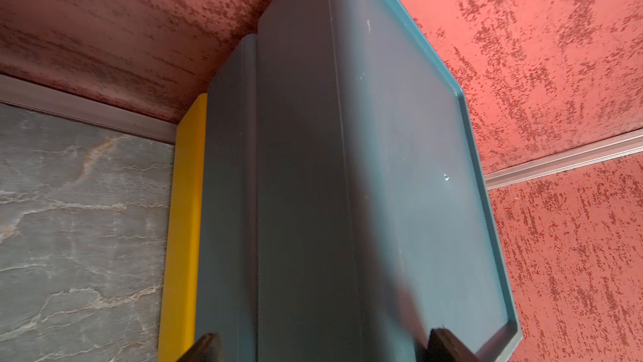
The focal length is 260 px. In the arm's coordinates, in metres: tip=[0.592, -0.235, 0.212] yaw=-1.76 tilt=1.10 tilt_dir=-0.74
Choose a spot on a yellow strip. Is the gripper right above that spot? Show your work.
Yellow strip: at (183, 228)
Spot straight below the gripper: (325, 343)
Error right in the image ≈ -0.014 m
Error up in the image ≈ 0.068 m
Image right, in the arm's axes = (cos(yaw), sin(yaw)) = (cos(-1.76), sin(-1.76)) = (-0.188, -0.982)
Image up, in the arm's axes = (-sin(yaw), cos(yaw)) = (0.982, -0.188)
Move = error right × image right + error up × image up = -0.014 × (-0.188, -0.982) + 0.068 × (0.982, -0.188) = (0.069, 0.001) m
Goal = tip + move = (0.592, -0.235) + (0.069, 0.001) = (0.661, -0.234) m
Distance to move = √(0.069² + 0.001²) = 0.069 m
Lined up (within 0.02 m)? 0.069 ≥ 0.02, so no
